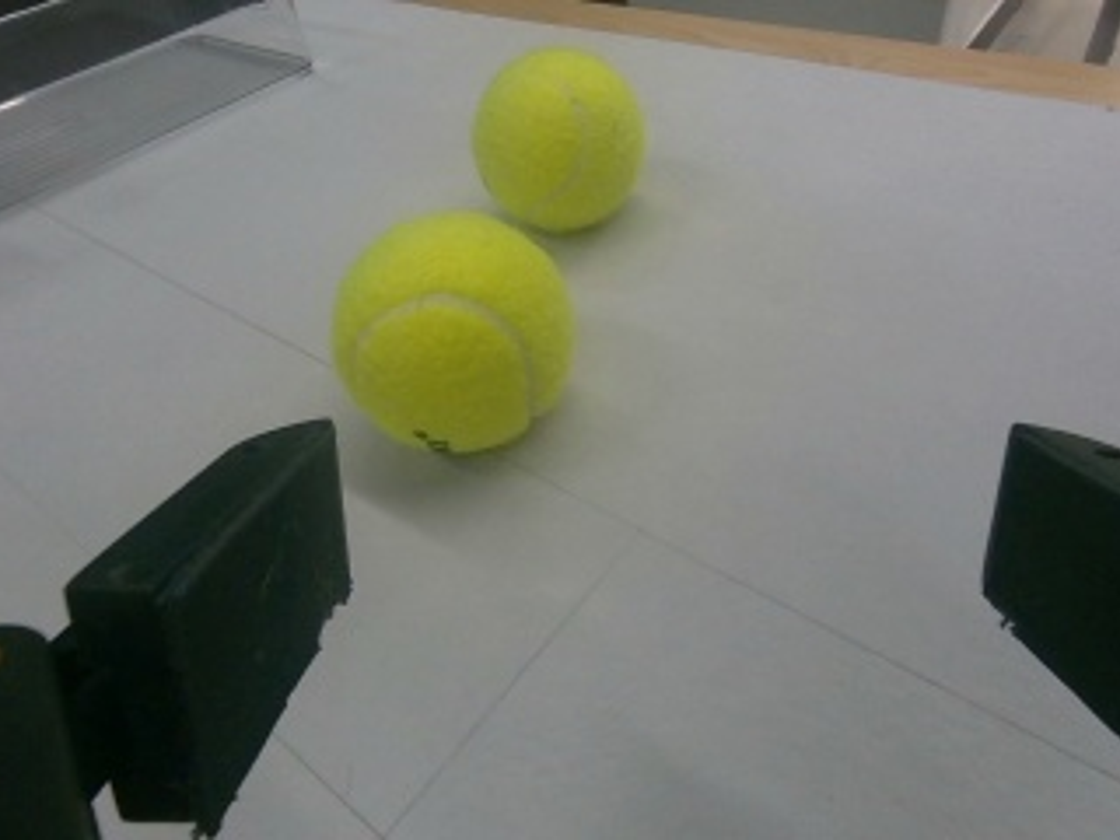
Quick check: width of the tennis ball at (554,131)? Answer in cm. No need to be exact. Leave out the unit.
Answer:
6
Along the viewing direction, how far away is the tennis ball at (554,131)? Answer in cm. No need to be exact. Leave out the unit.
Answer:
26
